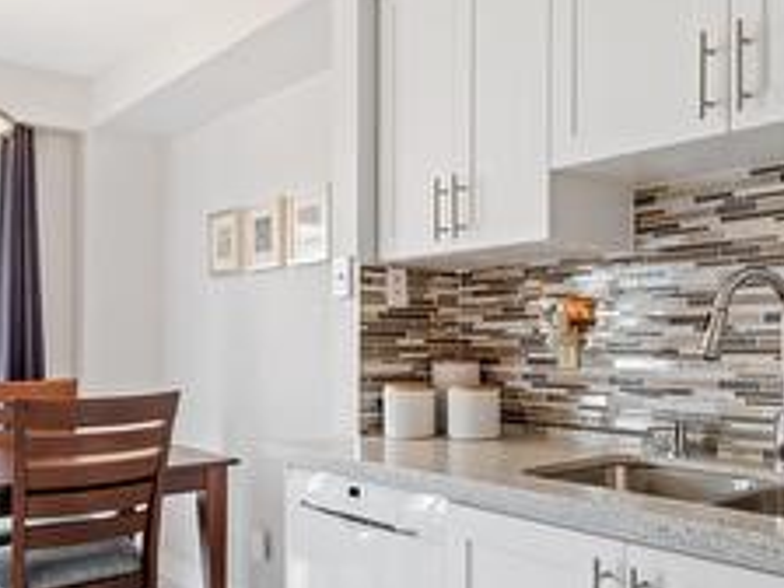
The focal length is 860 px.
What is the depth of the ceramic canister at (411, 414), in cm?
220.1
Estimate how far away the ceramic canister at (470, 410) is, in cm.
218.2
